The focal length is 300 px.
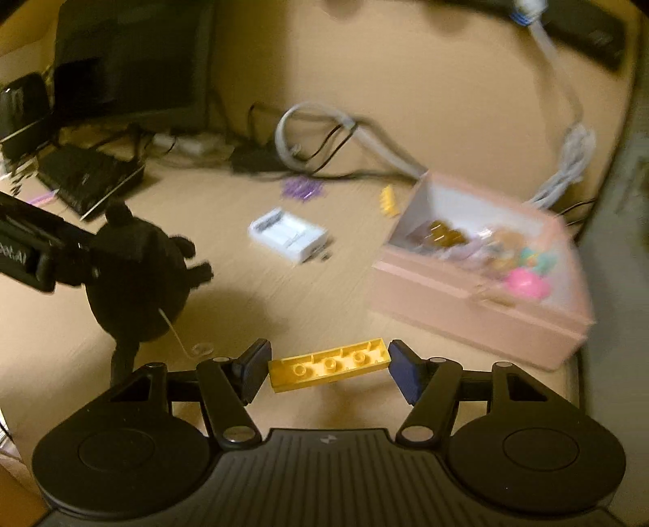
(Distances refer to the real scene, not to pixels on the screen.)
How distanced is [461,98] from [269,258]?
318mm

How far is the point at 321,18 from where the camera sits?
0.335 meters

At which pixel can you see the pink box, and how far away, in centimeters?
(467, 300), 21.5 centimeters

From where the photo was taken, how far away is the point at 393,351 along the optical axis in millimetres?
125

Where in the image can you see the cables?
[325,138]

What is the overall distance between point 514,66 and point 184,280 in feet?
1.381

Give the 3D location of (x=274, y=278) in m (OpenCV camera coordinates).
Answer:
(-0.048, 0.005, 0.286)

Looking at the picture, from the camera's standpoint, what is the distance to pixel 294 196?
1.342 feet

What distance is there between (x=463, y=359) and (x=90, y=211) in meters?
0.509

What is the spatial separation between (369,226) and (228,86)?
0.394 m

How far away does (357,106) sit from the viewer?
1.320 ft

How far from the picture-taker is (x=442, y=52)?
0.297m

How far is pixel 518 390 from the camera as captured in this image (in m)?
0.072

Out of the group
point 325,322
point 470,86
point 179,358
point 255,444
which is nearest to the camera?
point 255,444

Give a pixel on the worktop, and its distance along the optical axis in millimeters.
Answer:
(243, 292), 270 millimeters

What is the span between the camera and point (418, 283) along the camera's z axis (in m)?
0.228

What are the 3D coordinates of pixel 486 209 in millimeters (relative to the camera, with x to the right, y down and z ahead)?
(202, -79, 339)

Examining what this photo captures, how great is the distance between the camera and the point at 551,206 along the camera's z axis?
0.314m

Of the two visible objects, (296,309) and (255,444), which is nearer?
(255,444)

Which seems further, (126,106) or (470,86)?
(126,106)
